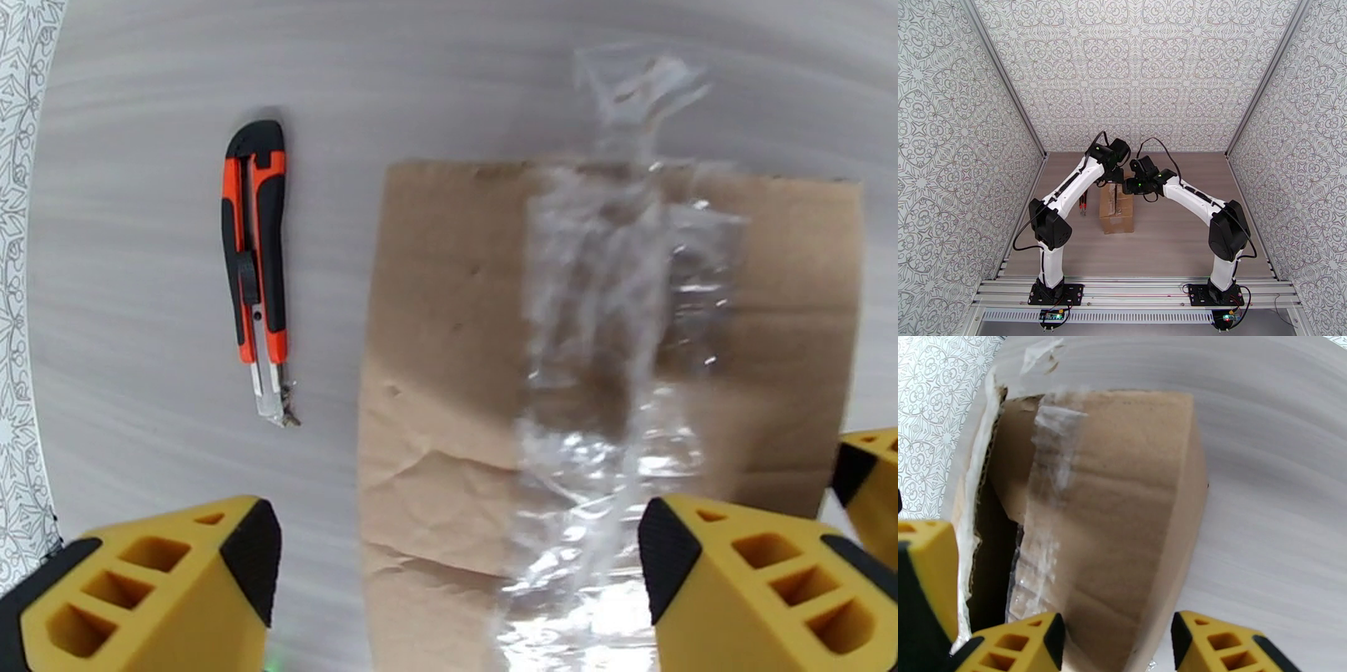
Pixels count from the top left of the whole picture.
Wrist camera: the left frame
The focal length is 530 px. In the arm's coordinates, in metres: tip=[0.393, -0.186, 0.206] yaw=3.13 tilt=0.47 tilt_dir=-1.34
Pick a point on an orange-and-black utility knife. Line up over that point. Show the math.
Orange-and-black utility knife: at (255, 265)
Spot straight below the gripper: (477, 455)
Gap right in the image: about -0.139 m
Gap up in the image: about 0.049 m
Image right, in the arm's axes = (cos(yaw), sin(yaw)) = (cos(3.13), sin(3.13)) = (-1.000, 0.012)
Image up, in the arm's axes = (-sin(yaw), cos(yaw)) = (-0.012, -1.000)
Move = gap right * image right + gap up * image up = -0.139 * (-1.000, 0.012) + 0.049 * (-0.012, -1.000) = (0.138, -0.051) m
New position = tip + move = (0.393, -0.186) + (0.138, -0.051) = (0.531, -0.237) m
Length of the move = sqrt(0.138^2 + (-0.051)^2) = 0.147 m
Lined up to begin with (within 0.02 m)? 0.147 >= 0.02, so no
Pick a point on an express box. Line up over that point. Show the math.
Express box: at (462, 337)
Spot straight below the gripper: (477, 455)
Gap right in the image: about -0.003 m
Gap up in the image: about 0.031 m
Image right, in the arm's axes = (cos(yaw), sin(yaw)) = (cos(3.13), sin(3.13)) = (-1.000, 0.012)
Image up, in the arm's axes = (-sin(yaw), cos(yaw)) = (-0.012, -1.000)
Move = gap right * image right + gap up * image up = -0.003 * (-1.000, 0.012) + 0.031 * (-0.012, -1.000) = (0.003, -0.031) m
New position = tip + move = (0.393, -0.186) + (0.003, -0.031) = (0.396, -0.217) m
Length of the move = sqrt(0.003^2 + (-0.031)^2) = 0.031 m
Lined up to begin with (within 0.02 m)? 0.031 >= 0.02, so no
